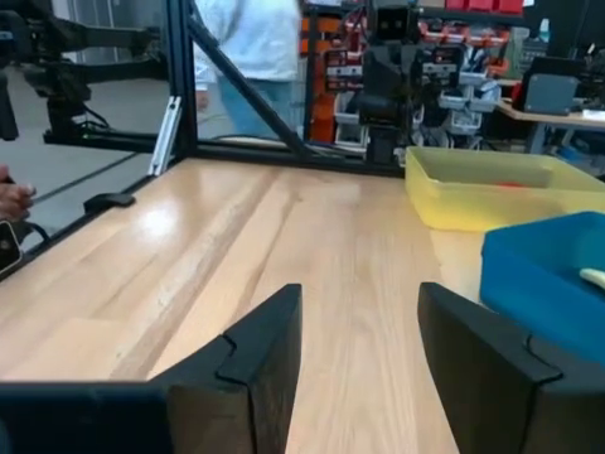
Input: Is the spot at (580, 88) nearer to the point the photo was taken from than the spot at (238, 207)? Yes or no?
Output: no
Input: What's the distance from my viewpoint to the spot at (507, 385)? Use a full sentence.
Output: From the viewpoint of this photo, the spot at (507, 385) is 6.3 centimeters away.
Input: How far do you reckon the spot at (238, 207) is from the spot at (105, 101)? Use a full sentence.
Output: The actual distance between the spot at (238, 207) and the spot at (105, 101) is close to 47.6 centimeters.
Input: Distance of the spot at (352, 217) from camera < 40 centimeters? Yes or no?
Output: no
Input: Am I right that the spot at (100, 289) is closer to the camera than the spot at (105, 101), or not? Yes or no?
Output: yes
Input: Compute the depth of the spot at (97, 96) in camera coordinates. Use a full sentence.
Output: The spot at (97, 96) lies at roughly 84.5 centimeters from the camera.
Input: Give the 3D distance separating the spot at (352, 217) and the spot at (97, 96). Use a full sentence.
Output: A string stretched from the spot at (352, 217) to the spot at (97, 96) would measure 61.1 centimeters.
